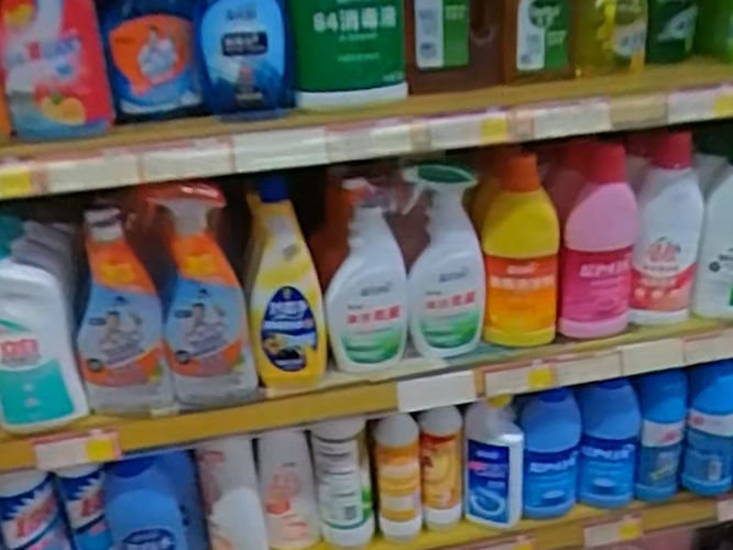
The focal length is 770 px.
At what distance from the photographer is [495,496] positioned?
108.7cm

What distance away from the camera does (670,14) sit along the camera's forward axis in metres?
0.925

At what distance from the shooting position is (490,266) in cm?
93.0

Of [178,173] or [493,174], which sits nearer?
[178,173]

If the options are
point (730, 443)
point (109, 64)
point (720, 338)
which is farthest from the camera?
point (730, 443)

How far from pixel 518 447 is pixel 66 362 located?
0.606m

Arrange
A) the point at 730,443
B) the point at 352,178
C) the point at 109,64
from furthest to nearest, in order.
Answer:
the point at 730,443
the point at 352,178
the point at 109,64

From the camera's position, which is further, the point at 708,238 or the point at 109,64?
the point at 708,238

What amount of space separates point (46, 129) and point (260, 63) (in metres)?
0.219

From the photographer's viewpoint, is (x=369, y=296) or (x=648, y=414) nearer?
(x=369, y=296)

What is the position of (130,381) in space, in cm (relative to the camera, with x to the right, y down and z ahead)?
(-26.7, 12.0, 87.0)

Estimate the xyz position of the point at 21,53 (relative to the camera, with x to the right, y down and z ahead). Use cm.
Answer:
(-32.3, -20.7, 71.8)

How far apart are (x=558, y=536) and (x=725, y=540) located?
0.342 meters

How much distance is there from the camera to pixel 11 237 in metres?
0.848

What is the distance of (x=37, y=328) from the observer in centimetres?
82.4

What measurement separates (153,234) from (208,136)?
0.448 feet

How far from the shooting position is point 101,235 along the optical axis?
82.0 centimetres

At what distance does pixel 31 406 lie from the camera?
0.856 metres

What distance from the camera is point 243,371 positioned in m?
0.893

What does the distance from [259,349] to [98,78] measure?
1.130ft

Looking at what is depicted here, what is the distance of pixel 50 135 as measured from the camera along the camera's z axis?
29.66 inches

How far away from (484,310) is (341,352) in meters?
0.187

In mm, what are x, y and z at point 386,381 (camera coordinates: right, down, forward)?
(25, 131, 945)
